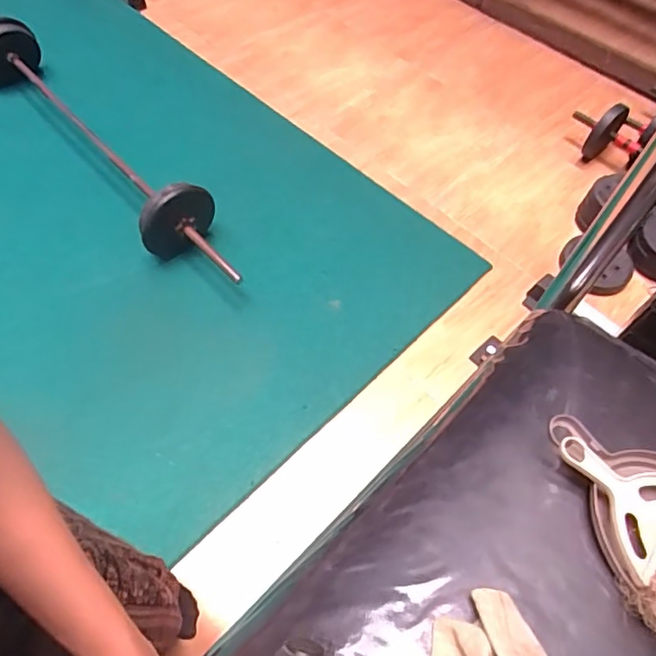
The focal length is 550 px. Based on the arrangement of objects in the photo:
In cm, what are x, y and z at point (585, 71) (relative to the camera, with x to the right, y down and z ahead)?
(98.4, -98.2, 208.6)

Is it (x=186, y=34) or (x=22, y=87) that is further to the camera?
(x=186, y=34)

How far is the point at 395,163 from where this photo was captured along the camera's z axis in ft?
5.646

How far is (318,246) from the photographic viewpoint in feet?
5.157

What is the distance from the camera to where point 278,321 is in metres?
1.417

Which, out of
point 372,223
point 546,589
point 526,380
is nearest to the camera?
point 546,589

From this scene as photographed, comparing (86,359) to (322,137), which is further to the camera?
(322,137)

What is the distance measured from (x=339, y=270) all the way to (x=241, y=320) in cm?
31.8

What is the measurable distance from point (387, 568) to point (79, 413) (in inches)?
37.95

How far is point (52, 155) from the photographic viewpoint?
169.3 centimetres

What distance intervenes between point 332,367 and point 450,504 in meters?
0.796

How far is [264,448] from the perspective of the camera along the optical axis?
1231 mm

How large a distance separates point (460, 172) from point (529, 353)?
109.1cm

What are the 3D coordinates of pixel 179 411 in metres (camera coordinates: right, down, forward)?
(-0.349, 0.196, 1.279)

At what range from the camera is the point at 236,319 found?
4.625ft

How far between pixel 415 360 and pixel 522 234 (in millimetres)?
523

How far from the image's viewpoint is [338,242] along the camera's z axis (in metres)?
1.576

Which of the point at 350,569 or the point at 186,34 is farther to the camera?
the point at 186,34

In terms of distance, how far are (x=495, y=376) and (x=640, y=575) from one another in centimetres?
26.7

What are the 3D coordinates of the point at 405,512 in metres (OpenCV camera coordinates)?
(0.078, 0.187, 0.560)

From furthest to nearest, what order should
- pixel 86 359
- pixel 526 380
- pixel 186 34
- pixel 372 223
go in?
pixel 186 34 > pixel 372 223 > pixel 86 359 > pixel 526 380

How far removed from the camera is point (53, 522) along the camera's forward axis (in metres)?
0.320

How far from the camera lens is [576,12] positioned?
7.087 ft
